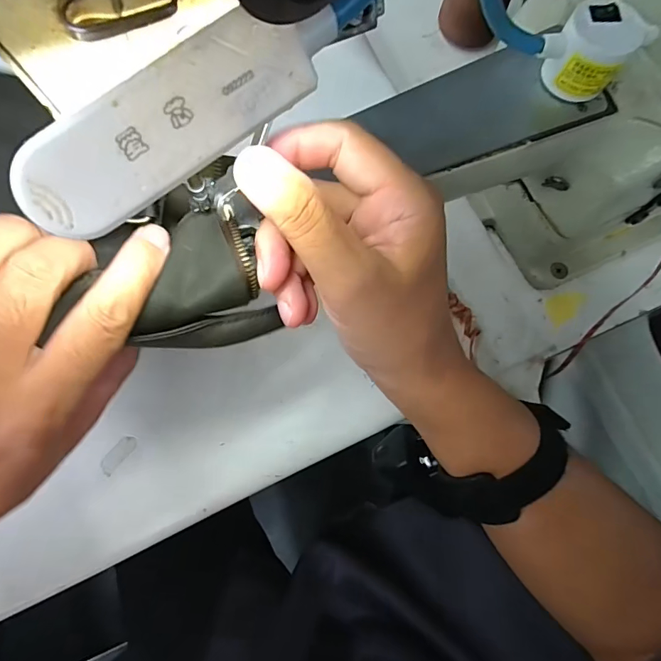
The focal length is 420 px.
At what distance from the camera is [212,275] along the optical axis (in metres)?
0.20

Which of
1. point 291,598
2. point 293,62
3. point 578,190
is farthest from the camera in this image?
point 291,598

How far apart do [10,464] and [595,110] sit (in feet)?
1.07

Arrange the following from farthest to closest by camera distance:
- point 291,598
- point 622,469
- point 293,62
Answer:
1. point 622,469
2. point 291,598
3. point 293,62

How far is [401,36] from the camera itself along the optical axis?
0.44 m

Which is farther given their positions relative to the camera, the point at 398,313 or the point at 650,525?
the point at 650,525

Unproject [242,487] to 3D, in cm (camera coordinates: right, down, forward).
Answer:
(-6.7, 11.9, 31.3)

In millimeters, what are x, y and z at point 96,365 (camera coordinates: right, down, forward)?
(-89, 13, 157)

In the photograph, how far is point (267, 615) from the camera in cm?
42.6

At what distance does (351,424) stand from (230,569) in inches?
9.11

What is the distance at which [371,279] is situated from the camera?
0.17 meters

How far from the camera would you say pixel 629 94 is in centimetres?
24.6

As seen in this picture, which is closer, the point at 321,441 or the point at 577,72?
the point at 577,72

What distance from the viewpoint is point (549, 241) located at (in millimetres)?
353

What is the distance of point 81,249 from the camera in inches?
6.74

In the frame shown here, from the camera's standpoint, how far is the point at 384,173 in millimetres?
180

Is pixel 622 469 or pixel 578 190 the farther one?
pixel 622 469

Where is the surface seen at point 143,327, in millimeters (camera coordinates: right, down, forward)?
(-83, -1, 183)

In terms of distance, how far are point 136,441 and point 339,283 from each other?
23.7cm

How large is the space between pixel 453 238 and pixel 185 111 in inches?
11.78

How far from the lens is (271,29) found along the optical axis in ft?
0.33

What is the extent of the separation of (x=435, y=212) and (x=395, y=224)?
1.8cm

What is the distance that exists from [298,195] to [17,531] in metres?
0.32
